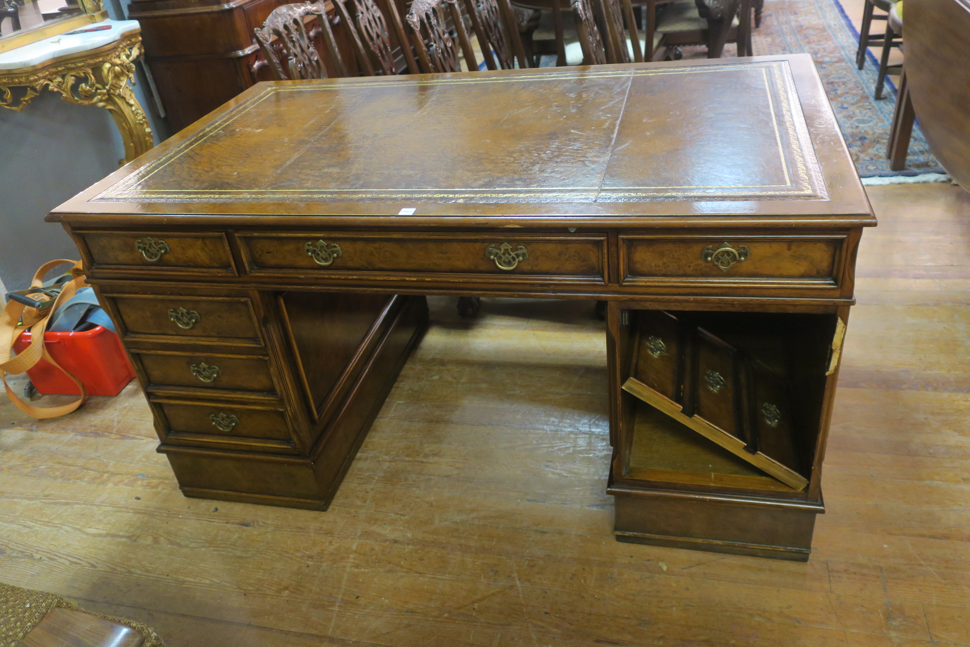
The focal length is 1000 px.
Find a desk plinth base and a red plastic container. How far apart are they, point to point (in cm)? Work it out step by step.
Desk plinth base: at (327, 452), depth ≈ 225.8 cm
Red plastic container: at (81, 362), depth ≈ 267.3 cm
Offset in the image plane ≈ 74.5 cm
Depth offset = 267.3 − 225.8 = 41.5 cm
Straight-line distance = √(offset in the image plane² + depth offset²) = √(74.5² + 41.5²) = 85.3 cm
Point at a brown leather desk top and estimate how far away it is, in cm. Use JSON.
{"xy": [502, 153], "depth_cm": 192.8}
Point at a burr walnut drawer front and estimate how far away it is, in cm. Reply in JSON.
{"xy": [431, 256], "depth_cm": 180.5}
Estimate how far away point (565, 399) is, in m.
2.528
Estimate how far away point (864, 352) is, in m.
2.555
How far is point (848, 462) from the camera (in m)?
2.215
